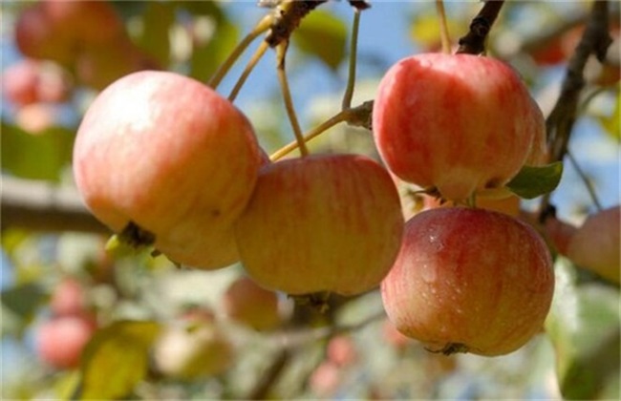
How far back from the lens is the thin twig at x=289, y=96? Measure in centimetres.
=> 49.7
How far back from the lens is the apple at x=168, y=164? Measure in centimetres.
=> 44.9
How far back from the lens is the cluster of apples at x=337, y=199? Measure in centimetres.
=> 46.6
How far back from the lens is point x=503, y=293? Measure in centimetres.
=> 49.1
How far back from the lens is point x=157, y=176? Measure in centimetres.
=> 44.9
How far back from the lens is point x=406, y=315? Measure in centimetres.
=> 51.1
